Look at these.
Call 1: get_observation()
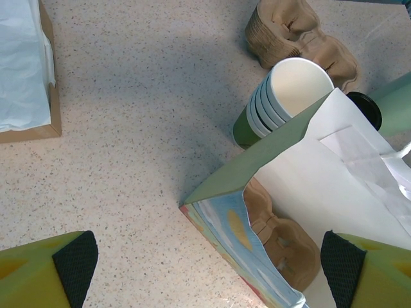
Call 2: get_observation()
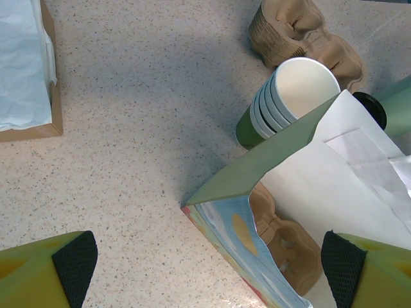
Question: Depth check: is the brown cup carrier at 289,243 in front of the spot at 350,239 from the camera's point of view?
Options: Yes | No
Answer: No

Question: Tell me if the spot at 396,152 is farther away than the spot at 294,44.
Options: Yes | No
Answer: No

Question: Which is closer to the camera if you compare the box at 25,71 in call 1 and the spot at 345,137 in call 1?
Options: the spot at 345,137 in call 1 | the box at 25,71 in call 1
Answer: the spot at 345,137 in call 1

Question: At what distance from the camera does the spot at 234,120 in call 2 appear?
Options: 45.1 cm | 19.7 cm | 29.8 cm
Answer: 45.1 cm

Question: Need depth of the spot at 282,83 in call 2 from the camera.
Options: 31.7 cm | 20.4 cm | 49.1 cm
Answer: 31.7 cm

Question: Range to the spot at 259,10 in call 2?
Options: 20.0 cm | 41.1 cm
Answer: 41.1 cm

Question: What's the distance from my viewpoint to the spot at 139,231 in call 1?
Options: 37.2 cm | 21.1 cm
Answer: 37.2 cm

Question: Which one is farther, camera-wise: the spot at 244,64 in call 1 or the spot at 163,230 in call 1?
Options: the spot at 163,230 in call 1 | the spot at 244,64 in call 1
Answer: the spot at 244,64 in call 1

